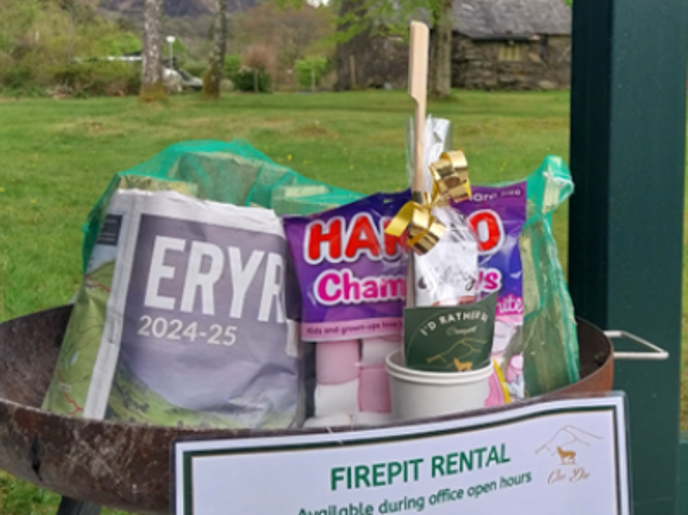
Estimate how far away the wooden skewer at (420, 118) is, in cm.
67.3
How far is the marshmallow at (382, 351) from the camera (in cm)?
69.5
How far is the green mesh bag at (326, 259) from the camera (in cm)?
80.4
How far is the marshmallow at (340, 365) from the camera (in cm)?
69.4
